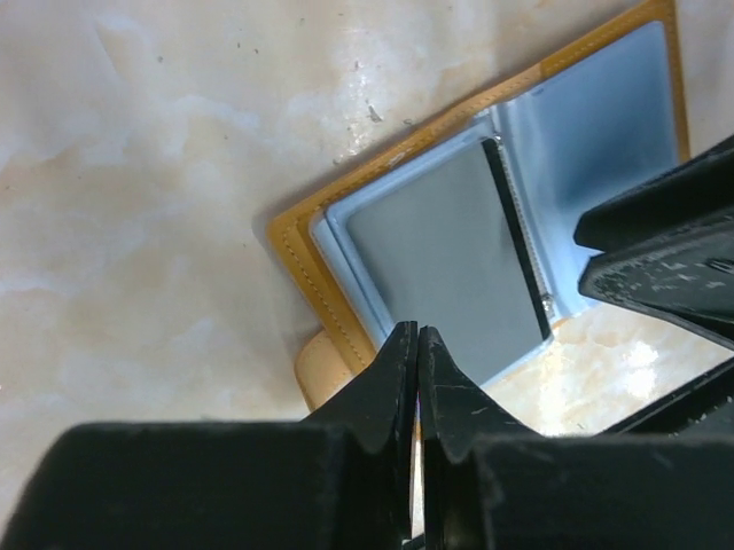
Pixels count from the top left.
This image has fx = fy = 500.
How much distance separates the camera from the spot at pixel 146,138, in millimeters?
The depth is 127 mm.
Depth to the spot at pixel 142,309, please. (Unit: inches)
It's 5.5 in away.
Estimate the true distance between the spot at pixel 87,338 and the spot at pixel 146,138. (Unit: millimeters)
Estimated: 55 mm.
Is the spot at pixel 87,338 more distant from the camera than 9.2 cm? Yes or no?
Yes
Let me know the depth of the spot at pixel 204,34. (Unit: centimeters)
It's about 12.4 cm away.
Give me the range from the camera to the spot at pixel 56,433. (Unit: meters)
Depth: 0.143 m.
